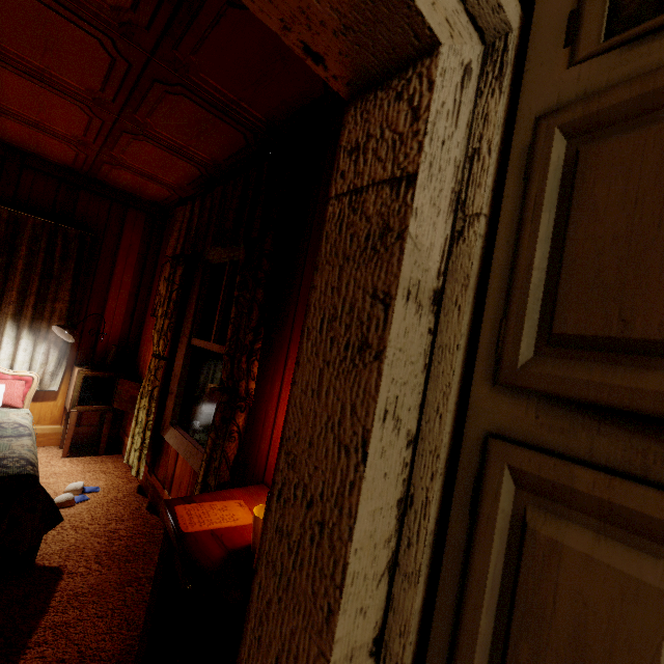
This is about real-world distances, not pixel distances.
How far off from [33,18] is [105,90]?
1.48ft

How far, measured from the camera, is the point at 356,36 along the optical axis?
0.56m

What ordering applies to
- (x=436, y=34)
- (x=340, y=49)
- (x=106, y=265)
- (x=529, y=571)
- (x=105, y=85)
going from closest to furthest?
(x=529, y=571), (x=436, y=34), (x=340, y=49), (x=105, y=85), (x=106, y=265)

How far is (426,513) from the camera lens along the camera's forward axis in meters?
0.58

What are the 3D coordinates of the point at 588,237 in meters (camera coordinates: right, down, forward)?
(0.38, -0.14, 0.49)

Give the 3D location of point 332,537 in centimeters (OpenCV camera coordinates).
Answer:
(0, 33, 53)

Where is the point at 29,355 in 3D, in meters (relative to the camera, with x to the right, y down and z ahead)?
(-3.05, 0.24, 3.35)

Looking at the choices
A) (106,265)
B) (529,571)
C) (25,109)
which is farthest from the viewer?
(106,265)

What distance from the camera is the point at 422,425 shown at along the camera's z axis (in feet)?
2.00

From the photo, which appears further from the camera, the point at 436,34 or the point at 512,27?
the point at 512,27

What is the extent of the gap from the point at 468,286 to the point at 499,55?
1.49 feet

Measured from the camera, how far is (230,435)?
1.82 m

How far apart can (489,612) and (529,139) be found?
0.79m

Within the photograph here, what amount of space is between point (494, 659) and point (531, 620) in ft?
0.34

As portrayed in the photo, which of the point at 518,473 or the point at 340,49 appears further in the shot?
the point at 340,49

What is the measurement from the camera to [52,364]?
3.45 meters

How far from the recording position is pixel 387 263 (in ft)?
1.81

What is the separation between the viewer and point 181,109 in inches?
84.0

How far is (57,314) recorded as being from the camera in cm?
341

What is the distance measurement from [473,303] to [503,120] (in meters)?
0.36

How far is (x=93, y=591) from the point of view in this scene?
1.88 metres

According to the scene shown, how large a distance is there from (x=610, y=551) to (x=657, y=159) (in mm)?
519
